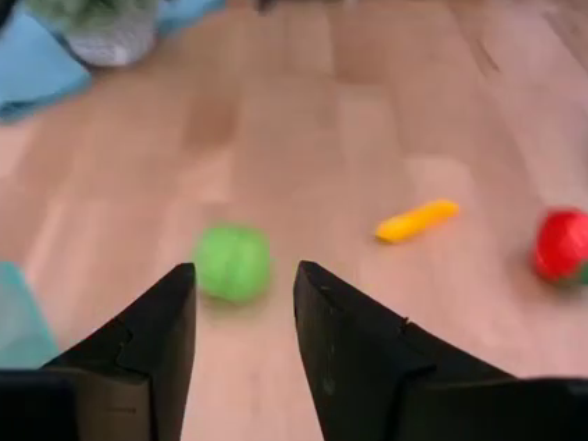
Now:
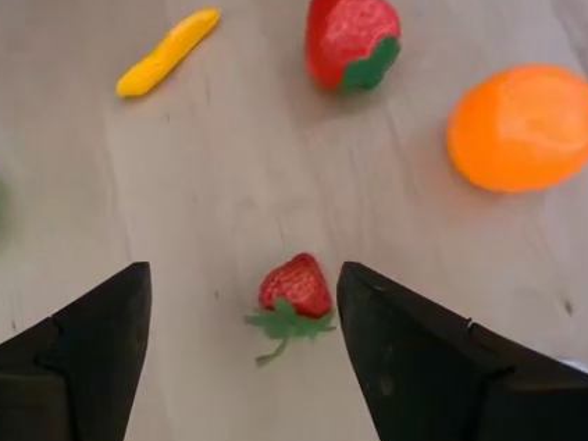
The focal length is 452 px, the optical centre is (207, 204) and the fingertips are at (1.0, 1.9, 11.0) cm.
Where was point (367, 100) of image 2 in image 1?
[582, 301]
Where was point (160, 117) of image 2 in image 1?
[404, 262]
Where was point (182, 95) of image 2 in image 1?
[422, 253]
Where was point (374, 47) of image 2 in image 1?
out of view
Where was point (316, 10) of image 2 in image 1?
[550, 219]
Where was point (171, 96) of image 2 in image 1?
[413, 251]
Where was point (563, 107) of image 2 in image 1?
out of view
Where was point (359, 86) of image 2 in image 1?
[582, 282]
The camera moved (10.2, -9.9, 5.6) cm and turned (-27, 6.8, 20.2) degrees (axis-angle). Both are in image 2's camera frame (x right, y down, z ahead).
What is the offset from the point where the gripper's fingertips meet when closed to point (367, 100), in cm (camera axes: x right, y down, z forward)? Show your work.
In image 1: (582, 301)
Lens distortion: small
Without the rotation = (582, 301) rotated by (27, -6.8, -20.2) degrees = (496, -39)
Parallax in y = -39 - 100 = -139 px
Pixels from centre = -39 - 204 = -243 px
Depth = (focal length * move down - pixels from centre * move ahead) / parallax = (452 * (-9.9) - (-243) * 5.6) / (-139) = (-4474.8 - (-1360.8)) / (-139) = -3114 / (-139) = 22.4 cm
Right of the camera = (x - centre x) * depth / focal length = (367 - 207) * 22.4 / 452 = 7.9 cm
Down from the camera = (y - centre y) * depth / focal length = (100 - 204) * 22.4 / 452 = -5.2 cm
Offset = (right, down, depth) - fingertips = (7.9, -5.2, 22.4) - (1.0, 1.9, 11.0) = (6.9, -7.1, 11.4) cm
Between the fingers? no
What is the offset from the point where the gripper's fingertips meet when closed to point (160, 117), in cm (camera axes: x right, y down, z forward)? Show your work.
In image 1: (404, 262)
Lens distortion: small
Without the rotation = (404, 262) rotated by (27, -6.8, -20.2) degrees = (326, -19)
Parallax in x = 326 - 160 = 166 px
Pixels from centre = 326 - 207 = 119 px
Depth = (focal length * move right - pixels from centre * move ahead) / parallax = (452 * 10.2 - 119 * 5.6) / 166 = (4610.4 - 666.4) / 166 = 3944 / 166 = 23.8 cm
Right of the camera = (x - centre x) * depth / focal length = (160 - 207) * 23.8 / 452 = -2.5 cm
Down from the camera = (y - centre y) * depth / focal length = (117 - 204) * 23.8 / 452 = -4.6 cm
Offset = (right, down, depth) - fingertips = (-2.5, -4.6, 23.8) - (1.0, 1.9, 11.0) = (-3.5, -6.5, 12.8) cm
Between the fingers? no
